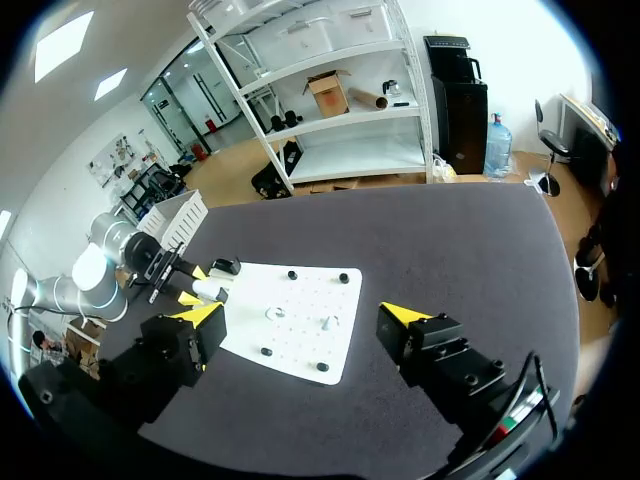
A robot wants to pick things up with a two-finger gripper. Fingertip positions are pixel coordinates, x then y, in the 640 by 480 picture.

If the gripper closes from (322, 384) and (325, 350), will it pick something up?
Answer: Yes

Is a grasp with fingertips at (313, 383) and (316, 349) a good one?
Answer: No

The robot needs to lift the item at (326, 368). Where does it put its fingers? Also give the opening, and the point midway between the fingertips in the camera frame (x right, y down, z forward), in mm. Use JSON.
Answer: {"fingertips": [[306, 365], [342, 368]], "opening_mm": 44, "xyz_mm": [20, 158, 214]}

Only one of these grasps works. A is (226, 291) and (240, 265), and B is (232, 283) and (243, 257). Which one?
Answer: B

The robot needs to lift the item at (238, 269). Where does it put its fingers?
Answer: [[213, 274], [248, 264]]

